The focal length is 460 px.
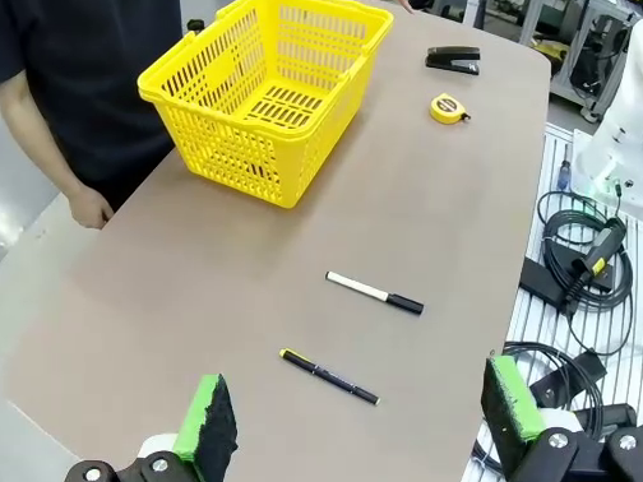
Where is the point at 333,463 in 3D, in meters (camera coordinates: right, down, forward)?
(0.013, 0.253, 0.485)

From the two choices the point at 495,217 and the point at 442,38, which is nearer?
the point at 495,217

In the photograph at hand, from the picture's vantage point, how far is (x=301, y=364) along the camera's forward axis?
547 millimetres

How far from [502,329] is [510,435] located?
0.53m

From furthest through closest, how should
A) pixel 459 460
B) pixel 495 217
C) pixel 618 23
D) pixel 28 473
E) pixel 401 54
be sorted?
pixel 618 23
pixel 28 473
pixel 401 54
pixel 495 217
pixel 459 460

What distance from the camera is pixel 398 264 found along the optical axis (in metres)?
0.64

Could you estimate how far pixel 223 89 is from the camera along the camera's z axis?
2.405 feet

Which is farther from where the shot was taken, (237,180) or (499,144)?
(499,144)

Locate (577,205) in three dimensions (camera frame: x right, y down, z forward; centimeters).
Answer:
(56.4, -7.6, 91.1)

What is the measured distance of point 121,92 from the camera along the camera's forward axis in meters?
0.73

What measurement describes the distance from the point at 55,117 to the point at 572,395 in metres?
1.00

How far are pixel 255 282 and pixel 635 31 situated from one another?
2.931 feet

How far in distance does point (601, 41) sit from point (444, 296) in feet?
8.51

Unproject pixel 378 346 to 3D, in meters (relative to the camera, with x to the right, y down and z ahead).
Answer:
(0.071, 0.133, 0.569)

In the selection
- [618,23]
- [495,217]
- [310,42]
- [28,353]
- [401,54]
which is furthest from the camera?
[618,23]

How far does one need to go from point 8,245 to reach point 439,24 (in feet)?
6.13

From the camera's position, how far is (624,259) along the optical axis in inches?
32.33

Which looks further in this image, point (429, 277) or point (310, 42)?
point (310, 42)

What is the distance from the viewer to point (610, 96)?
2092mm

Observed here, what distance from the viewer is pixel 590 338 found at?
0.73 m

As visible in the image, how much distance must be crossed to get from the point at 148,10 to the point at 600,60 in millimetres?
2484

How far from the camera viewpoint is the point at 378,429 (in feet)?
1.67

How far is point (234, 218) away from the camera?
2.213ft
